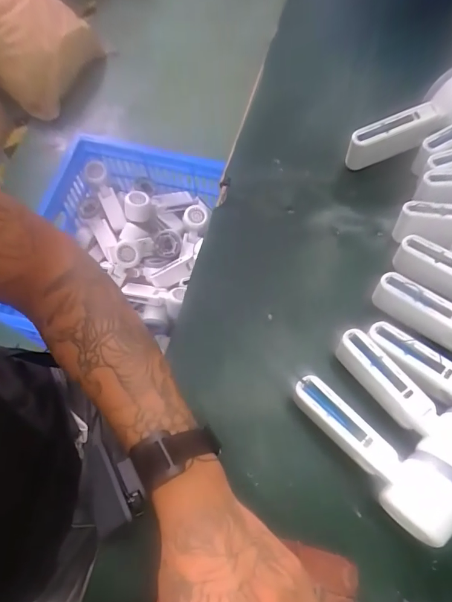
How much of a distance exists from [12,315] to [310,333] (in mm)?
599

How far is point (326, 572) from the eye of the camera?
27.9 centimetres

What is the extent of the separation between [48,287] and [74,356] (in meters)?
0.058

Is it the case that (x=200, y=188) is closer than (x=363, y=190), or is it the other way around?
(x=363, y=190)

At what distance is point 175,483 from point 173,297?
1.827 ft

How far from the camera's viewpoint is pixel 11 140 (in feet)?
3.976

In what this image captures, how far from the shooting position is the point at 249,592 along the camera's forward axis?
21.9 cm

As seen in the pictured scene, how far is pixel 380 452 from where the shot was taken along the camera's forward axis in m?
0.310

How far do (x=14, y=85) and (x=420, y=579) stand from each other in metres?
1.602

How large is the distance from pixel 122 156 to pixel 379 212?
58.9 cm

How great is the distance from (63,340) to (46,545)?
257mm

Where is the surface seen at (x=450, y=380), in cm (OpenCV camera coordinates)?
(19.5, 7.0, 33.2)

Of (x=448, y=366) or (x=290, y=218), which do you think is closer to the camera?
(x=448, y=366)

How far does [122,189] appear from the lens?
944 mm

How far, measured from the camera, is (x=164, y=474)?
0.267m

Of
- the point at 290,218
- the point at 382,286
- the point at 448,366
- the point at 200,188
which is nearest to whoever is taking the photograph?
the point at 448,366

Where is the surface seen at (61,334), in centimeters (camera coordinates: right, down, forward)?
(-13.1, 2.9, 31.9)

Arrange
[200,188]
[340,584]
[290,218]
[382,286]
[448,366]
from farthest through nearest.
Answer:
[200,188] → [290,218] → [382,286] → [448,366] → [340,584]

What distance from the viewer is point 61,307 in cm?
31.9

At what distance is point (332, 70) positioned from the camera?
522mm

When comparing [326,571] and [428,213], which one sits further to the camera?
[428,213]

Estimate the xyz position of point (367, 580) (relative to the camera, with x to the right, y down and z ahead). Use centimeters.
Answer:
(12.2, 24.2, 30.8)

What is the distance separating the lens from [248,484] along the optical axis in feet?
1.229
